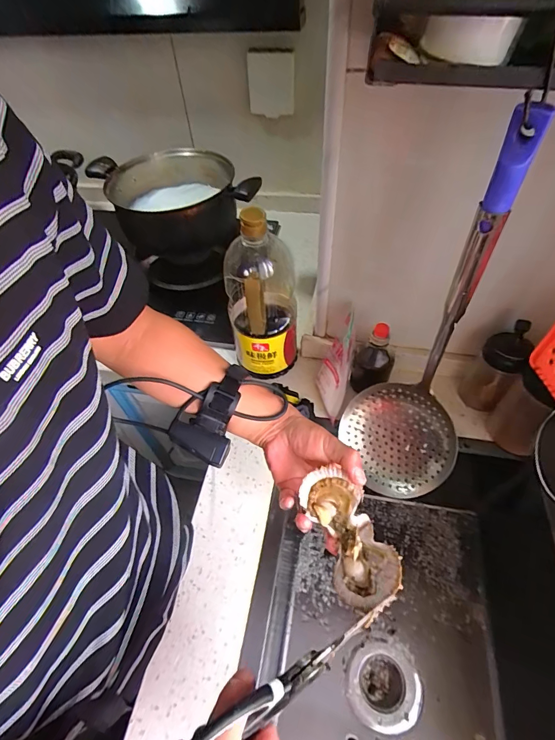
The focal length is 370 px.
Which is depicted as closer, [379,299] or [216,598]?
[216,598]

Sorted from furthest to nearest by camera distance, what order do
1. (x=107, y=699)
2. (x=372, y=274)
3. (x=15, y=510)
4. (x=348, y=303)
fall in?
(x=348, y=303) → (x=372, y=274) → (x=107, y=699) → (x=15, y=510)

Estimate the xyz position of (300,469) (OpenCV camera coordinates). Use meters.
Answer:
(0.026, 0.113, 0.425)

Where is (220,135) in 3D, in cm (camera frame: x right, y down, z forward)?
(-13.5, -55.4, 88.1)

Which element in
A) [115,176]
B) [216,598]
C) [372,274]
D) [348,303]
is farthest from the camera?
[115,176]

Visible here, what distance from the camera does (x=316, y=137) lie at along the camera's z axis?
84.5 centimetres

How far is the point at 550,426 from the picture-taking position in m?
0.47

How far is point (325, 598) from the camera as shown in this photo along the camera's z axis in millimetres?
640

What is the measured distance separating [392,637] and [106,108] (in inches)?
50.64

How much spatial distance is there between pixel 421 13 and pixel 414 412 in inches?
17.53

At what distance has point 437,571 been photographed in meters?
0.66

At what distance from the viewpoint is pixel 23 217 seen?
0.23m

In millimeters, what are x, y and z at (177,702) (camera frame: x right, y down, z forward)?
(-109, 362, 405)

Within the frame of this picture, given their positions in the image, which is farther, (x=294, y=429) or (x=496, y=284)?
(x=496, y=284)

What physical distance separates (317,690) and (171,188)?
3.213 ft

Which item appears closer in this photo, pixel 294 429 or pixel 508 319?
pixel 294 429

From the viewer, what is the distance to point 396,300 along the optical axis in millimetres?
548

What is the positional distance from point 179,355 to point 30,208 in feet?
0.66

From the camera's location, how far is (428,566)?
66.4cm

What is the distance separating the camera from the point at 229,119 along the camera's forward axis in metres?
0.85

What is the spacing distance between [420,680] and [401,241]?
2.124 feet

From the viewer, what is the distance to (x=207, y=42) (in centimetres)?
73.0

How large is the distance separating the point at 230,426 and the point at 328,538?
157mm
